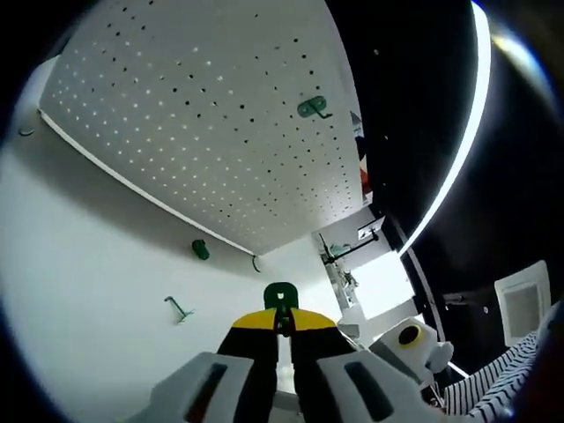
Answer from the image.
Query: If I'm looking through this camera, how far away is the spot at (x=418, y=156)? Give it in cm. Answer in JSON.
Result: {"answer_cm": 237.4}
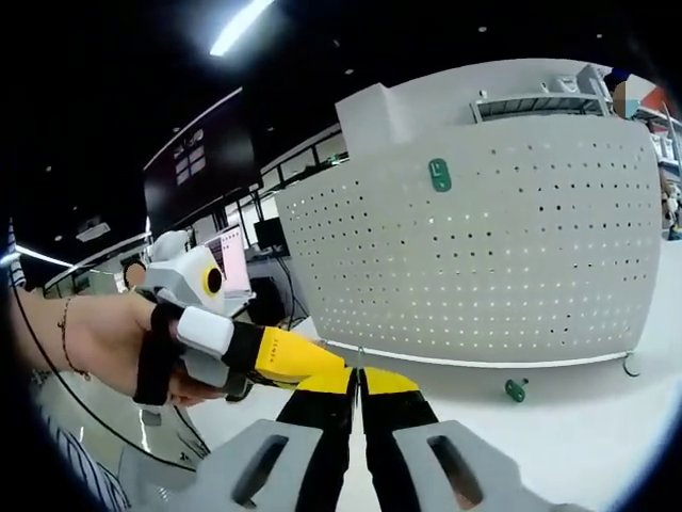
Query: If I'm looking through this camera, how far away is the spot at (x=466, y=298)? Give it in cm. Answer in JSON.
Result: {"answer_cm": 30.0}
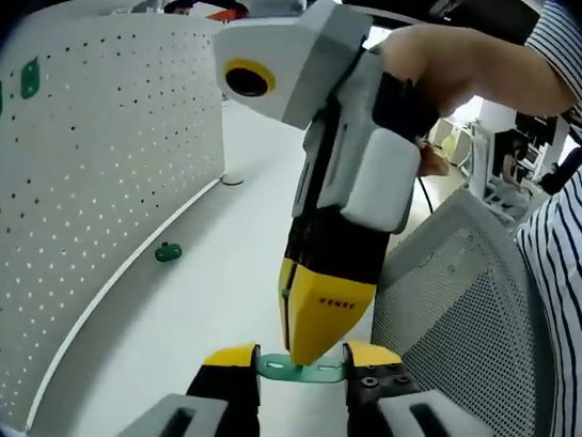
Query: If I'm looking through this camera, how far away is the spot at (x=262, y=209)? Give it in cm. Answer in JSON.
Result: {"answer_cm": 42.4}
